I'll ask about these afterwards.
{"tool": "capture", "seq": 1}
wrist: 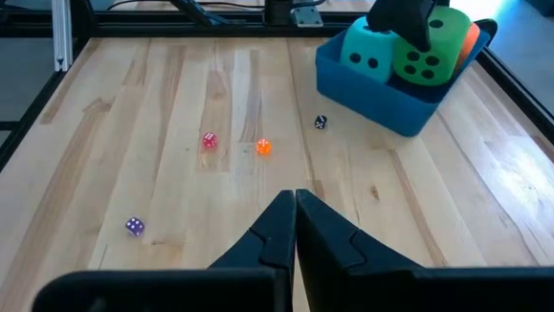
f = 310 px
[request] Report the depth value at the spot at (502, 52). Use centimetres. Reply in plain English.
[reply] The spot at (502, 52) lies at roughly 237 cm from the camera.
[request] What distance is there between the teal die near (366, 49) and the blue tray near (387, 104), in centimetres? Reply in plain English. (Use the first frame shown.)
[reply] Straight-line distance, the teal die near (366, 49) to the blue tray near (387, 104): 10 cm.
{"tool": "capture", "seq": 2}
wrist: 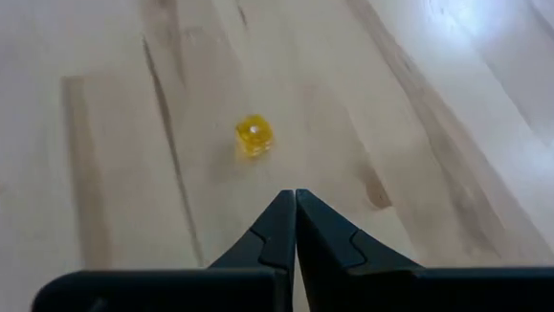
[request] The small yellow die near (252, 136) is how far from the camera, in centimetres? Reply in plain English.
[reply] Looking through the camera, the small yellow die near (252, 136) is about 13 cm away.
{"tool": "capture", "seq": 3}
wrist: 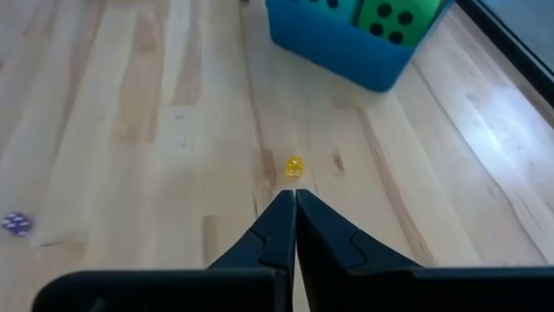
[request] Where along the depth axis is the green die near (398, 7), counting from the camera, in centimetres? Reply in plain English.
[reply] Judging by eye, the green die near (398, 7) is 35 cm from the camera.
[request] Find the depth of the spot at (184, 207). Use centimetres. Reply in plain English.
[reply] Measured from the camera, the spot at (184, 207) is 26 cm away.
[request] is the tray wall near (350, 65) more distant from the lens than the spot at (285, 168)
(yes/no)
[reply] Yes.
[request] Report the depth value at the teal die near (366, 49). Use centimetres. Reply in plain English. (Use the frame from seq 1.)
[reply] The distance between the lens and the teal die near (366, 49) is 46 cm.
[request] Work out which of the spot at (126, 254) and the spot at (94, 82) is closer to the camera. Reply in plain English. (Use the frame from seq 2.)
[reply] Between the spot at (94, 82) and the spot at (126, 254), the nearer to the camera turns out to be the spot at (126, 254).
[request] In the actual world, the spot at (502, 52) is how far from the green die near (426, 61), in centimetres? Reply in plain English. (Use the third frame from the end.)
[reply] A straight line from the spot at (502, 52) to the green die near (426, 61) would be 255 cm long.
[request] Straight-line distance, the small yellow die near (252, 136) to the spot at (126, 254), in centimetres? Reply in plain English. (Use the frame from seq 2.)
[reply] The 3D distance between the small yellow die near (252, 136) and the spot at (126, 254) comes to 7 cm.
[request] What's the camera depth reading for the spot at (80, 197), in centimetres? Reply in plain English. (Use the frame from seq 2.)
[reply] In camera coordinates, the spot at (80, 197) has a depth of 13 cm.
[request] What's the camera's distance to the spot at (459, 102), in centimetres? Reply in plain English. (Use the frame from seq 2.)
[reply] The camera is separated from the spot at (459, 102) by 16 cm.
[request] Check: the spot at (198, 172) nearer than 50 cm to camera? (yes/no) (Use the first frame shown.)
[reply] Yes.
